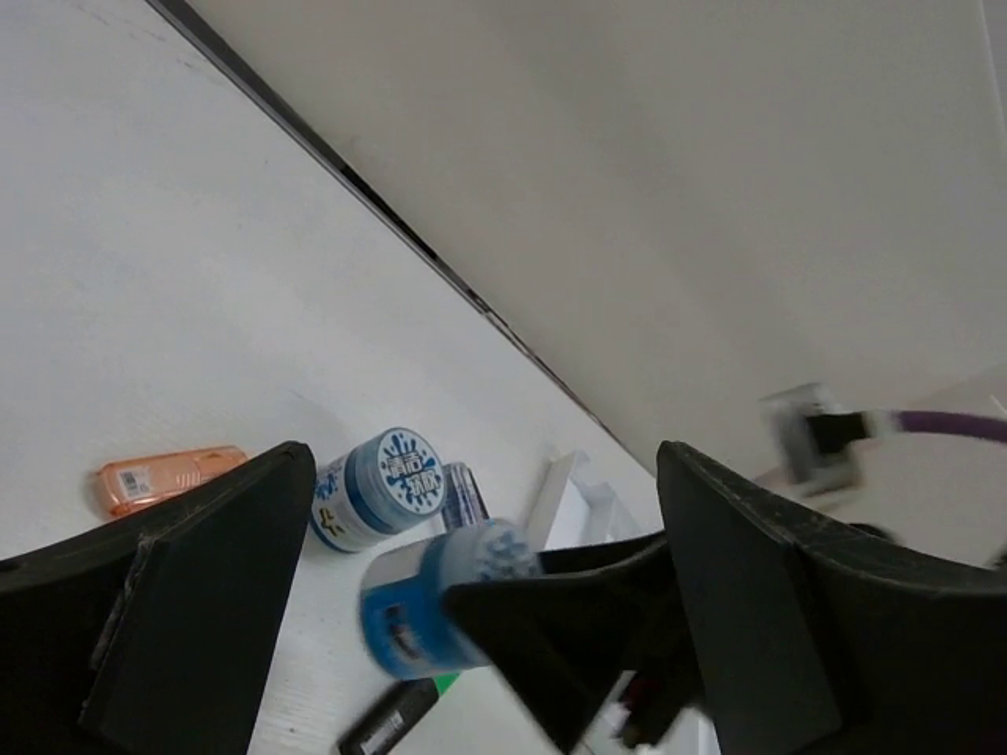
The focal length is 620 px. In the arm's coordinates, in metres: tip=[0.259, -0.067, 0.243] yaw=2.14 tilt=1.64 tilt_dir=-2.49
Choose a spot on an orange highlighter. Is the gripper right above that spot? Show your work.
Orange highlighter: pixel (131, 486)
Going straight down, the gripper lands at: (59, 690)
Gap right in the image ≈ -0.016 m, ignoring height (the point only appears right of the landing spot because of the viewpoint)
Gap up in the image ≈ 0.091 m
Image right, in the arm's axes = (cos(yaw), sin(yaw)) = (cos(2.14), sin(2.14)) = (-0.539, 0.842)
Image up, in the arm's axes = (-sin(yaw), cos(yaw)) = (-0.842, -0.539)
Move = gap right * image right + gap up * image up = -0.016 * (-0.539, 0.842) + 0.091 * (-0.842, -0.539) = (-0.068, -0.063) m
Target = tip + move = (0.259, -0.067) + (-0.068, -0.063) = (0.191, -0.130) m
Distance to move = sqrt((-0.068)^2 + (-0.063)^2) = 0.093 m
Lined up (within 0.02 m)? 0.093 >= 0.02, so no
